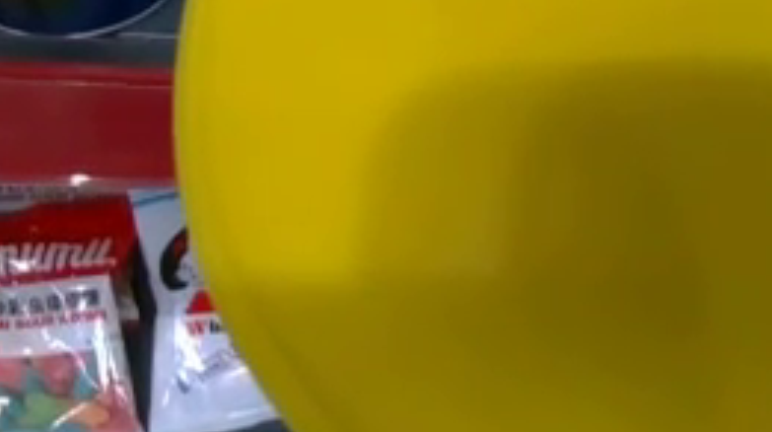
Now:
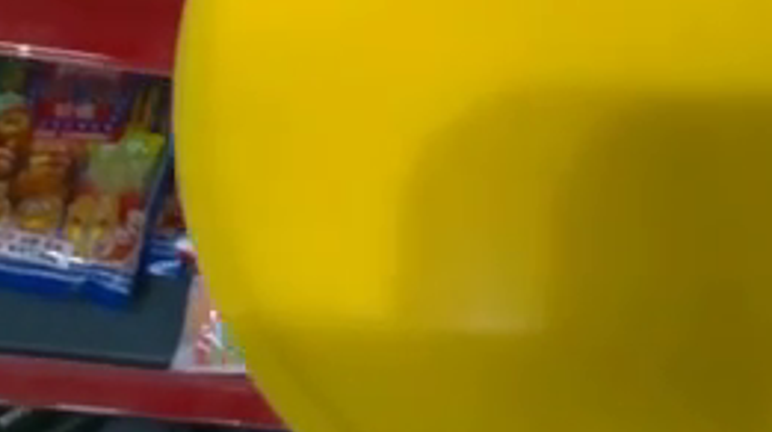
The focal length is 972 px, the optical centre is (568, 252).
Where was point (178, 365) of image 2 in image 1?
out of view
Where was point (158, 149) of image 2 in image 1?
out of view
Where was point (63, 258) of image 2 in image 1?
out of view
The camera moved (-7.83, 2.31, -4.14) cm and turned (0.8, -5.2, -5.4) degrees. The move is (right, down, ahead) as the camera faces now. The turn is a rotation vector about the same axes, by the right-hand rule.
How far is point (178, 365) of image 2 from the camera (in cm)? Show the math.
Same point in image 1: out of view, so can't triangulate
Depth by eye ≈ 69.2 cm
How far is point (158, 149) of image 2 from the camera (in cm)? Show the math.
Same point in image 1: out of view, so can't triangulate
Depth by eye ≈ 73.5 cm
